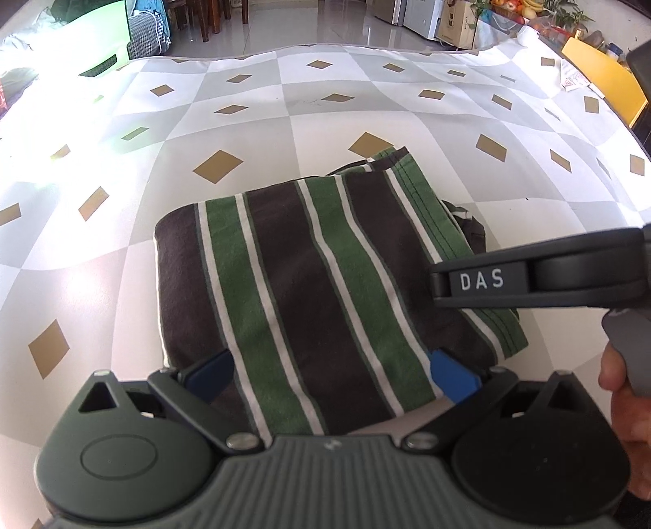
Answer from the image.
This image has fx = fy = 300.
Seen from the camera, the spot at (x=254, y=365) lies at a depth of 6.9 in.
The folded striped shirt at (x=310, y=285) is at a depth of 7.6 in.
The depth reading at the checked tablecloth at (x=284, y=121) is 13.4 in.
